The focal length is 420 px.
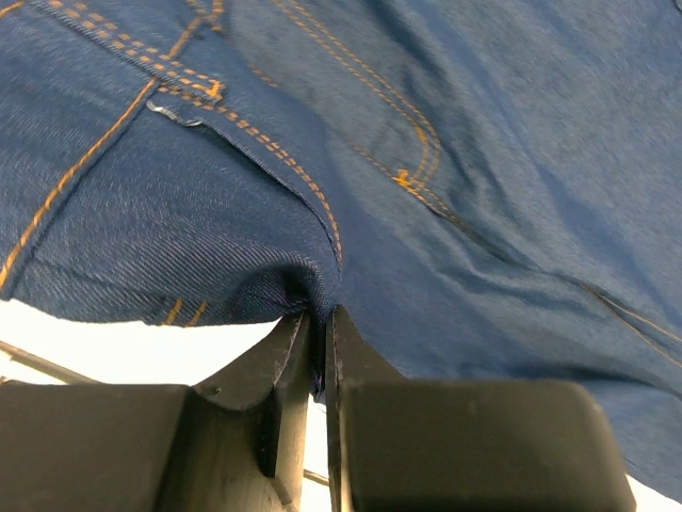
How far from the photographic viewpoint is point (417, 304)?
28.7 cm

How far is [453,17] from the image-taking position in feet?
0.771

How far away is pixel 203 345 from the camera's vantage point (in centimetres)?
27.5

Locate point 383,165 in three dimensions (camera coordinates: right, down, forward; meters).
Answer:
(0.028, -0.059, 0.254)

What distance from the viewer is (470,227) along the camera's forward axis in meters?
0.270

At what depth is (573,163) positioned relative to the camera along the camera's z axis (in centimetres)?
28.5

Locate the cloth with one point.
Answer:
(321, 213)

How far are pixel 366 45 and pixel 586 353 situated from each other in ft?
0.952

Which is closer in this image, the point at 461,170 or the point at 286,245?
the point at 286,245

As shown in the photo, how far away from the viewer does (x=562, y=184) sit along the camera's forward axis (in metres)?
0.284

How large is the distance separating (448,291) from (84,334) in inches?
9.37

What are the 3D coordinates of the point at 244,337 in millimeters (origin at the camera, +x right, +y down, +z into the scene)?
(-62, 50, 281)

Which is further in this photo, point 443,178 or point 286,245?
point 443,178

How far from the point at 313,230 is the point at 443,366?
0.200 meters

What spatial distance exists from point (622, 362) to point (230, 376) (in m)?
0.380

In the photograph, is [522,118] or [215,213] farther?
[522,118]

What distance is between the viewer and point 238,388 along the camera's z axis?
0.241 feet

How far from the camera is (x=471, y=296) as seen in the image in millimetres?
293
